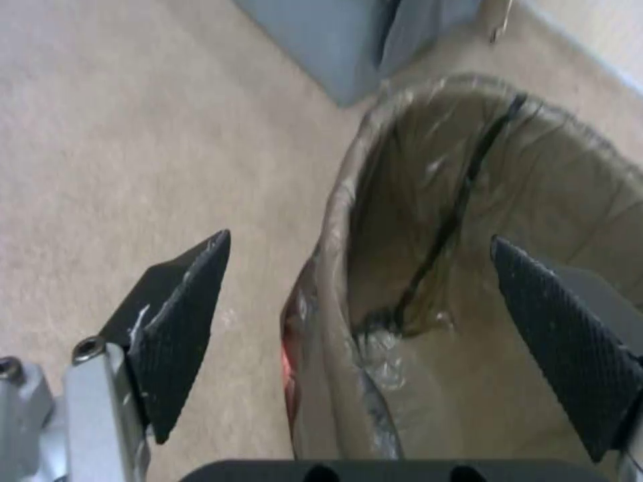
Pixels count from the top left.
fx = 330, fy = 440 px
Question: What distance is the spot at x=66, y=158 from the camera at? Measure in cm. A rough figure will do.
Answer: About 39 cm.

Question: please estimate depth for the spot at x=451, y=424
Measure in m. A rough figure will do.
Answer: About 0.34 m.

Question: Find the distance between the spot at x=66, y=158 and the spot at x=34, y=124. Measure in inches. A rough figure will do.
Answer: About 2 in.

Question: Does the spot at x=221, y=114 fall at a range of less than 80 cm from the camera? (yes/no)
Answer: Yes.

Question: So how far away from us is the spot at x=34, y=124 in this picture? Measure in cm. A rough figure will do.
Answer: About 40 cm.

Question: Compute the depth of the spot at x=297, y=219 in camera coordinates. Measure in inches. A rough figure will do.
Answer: About 17 in.

